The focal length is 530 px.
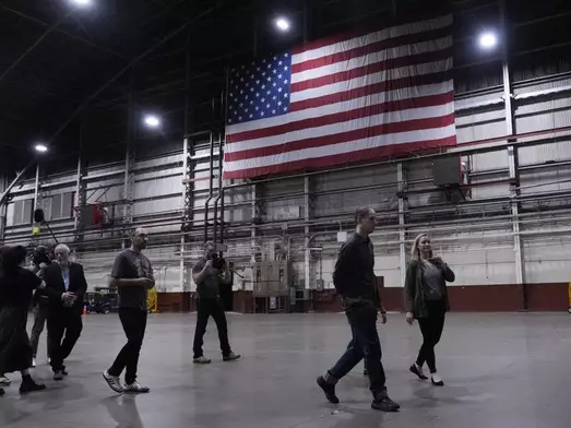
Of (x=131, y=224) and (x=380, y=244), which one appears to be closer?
(x=380, y=244)

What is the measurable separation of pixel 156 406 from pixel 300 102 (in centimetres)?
2000

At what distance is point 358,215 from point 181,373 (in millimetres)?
3436

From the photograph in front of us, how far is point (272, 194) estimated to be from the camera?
26277mm

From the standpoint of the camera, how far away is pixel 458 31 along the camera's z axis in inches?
903

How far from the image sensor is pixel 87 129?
3360cm

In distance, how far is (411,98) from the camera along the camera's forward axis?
2129 cm

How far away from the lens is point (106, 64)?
1171 inches

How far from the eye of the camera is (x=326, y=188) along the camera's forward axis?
81.9 ft

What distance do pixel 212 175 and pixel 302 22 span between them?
348 inches

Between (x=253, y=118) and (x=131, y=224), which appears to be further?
(x=131, y=224)

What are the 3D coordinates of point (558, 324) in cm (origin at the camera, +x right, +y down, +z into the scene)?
(662, 269, 1295)

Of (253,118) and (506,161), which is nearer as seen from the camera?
(506,161)

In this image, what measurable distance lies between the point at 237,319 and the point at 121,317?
14.8m

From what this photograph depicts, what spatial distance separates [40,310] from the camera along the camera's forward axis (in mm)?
7510

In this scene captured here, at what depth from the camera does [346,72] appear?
2271cm

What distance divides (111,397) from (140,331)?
71 centimetres

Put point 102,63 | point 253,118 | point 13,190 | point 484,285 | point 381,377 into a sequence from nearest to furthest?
point 381,377, point 484,285, point 253,118, point 102,63, point 13,190

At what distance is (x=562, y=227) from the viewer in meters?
19.8

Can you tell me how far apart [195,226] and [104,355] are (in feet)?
62.1

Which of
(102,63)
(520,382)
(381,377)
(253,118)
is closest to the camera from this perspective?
(381,377)

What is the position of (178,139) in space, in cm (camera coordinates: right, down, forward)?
(-604, -422, 2997)

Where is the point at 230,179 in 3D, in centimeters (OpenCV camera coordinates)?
(-271, -171, 2639)
